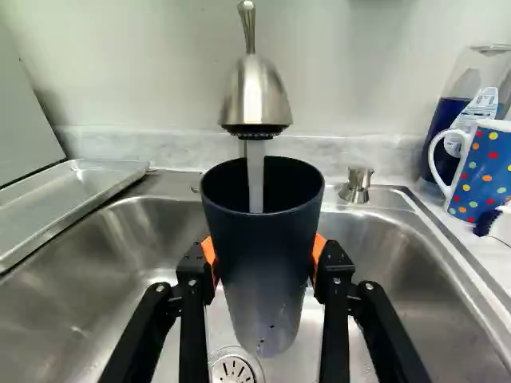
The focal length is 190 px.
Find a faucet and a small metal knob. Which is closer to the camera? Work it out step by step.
Faucet: at (255, 96), depth ~ 11.8 cm
Small metal knob: at (357, 186), depth ~ 34.3 cm
Depths: 11.8 < 34.3
Closer to the camera: faucet
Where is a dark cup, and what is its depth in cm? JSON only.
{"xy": [263, 272], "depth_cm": 10.7}
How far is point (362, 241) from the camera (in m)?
0.342
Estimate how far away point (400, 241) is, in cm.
30.0
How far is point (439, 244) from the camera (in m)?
0.260
